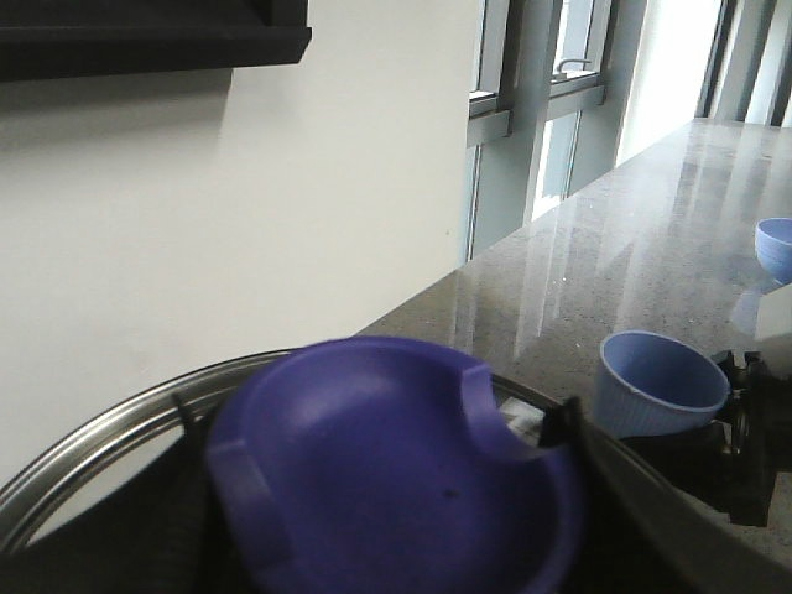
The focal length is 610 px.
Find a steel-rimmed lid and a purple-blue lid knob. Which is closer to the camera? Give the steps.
Steel-rimmed lid: at (74, 452), depth ≈ 17.3 cm
Purple-blue lid knob: at (396, 475), depth ≈ 9.5 cm
Depths: 9.5 < 17.3
Answer: purple-blue lid knob
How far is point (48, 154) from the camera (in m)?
0.356
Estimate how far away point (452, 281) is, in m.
0.817
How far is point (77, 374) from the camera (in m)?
0.412
